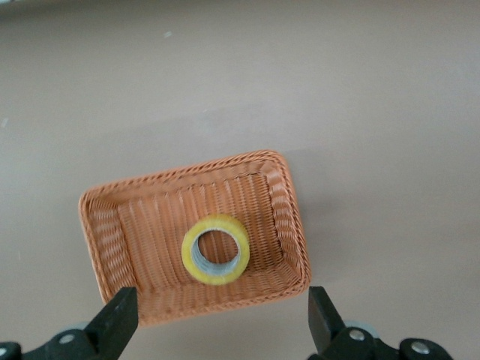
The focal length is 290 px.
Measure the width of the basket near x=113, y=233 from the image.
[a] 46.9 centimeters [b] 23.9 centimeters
[b] 23.9 centimeters
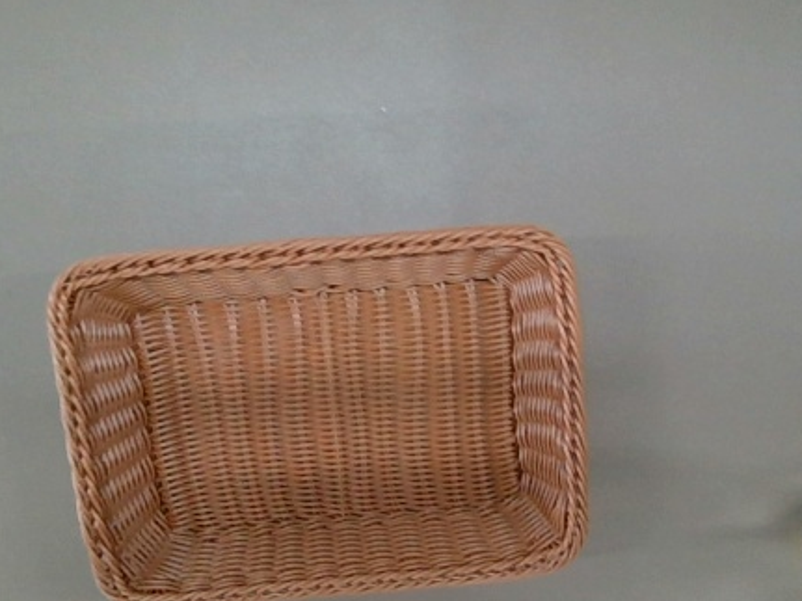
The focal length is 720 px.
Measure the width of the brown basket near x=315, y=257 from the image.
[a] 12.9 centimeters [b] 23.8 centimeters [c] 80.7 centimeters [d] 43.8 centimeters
[b] 23.8 centimeters
